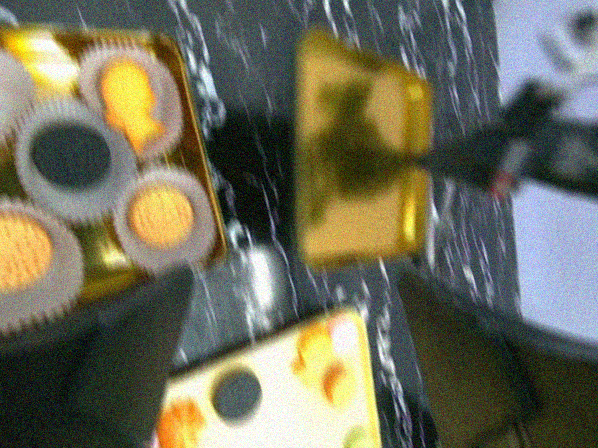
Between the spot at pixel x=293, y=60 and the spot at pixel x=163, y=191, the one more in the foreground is the spot at pixel x=163, y=191.
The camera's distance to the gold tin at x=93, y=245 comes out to 27.0 centimeters.
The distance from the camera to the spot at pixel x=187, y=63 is 31.3 centimeters.
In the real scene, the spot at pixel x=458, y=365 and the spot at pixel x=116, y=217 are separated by 23.7 centimeters, point to point.
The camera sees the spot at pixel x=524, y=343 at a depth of 7.3 centimeters.
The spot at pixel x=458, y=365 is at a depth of 9.7 centimeters.
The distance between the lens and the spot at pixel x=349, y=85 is 31.1 centimeters.
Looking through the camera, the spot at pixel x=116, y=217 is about 25.5 centimeters away.
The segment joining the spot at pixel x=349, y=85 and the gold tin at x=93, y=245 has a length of 24.2 centimeters.
